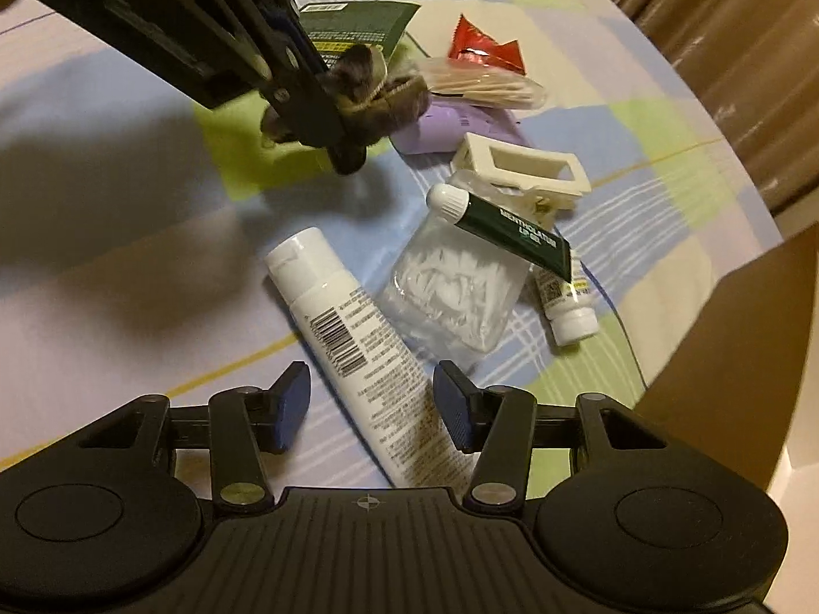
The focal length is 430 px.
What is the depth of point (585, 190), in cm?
23.2
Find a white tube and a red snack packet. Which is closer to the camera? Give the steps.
White tube: at (376, 376), depth ≈ 15.7 cm
Red snack packet: at (472, 45), depth ≈ 27.0 cm
Depths: 15.7 < 27.0
Answer: white tube
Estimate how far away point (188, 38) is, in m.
0.074
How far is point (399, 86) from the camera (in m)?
0.157
